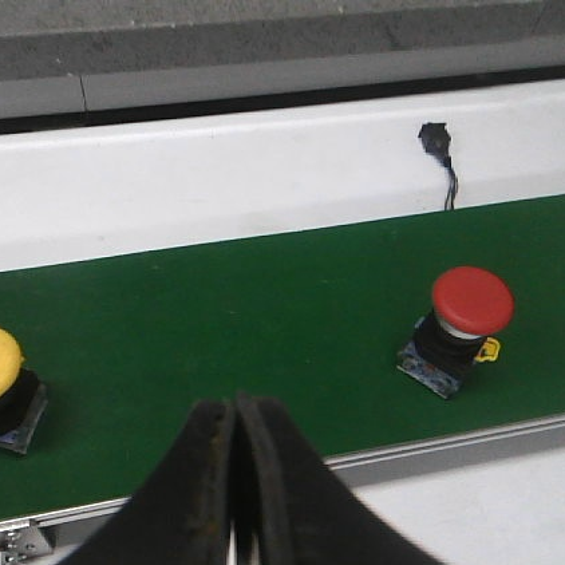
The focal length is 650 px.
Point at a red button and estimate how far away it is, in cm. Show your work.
Pixel: (473, 300)
Endpoints: (433, 301), (513, 301)
Span in pixels = 513 - 433 = 80 px
Real span ~ 3.8 cm
Distance from the camera = focal length * real span / span in pixels = 650 * 3.8 / 80 = 30.9 cm
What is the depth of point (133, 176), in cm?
52.8
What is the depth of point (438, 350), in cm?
35.1
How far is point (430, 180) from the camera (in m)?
0.54
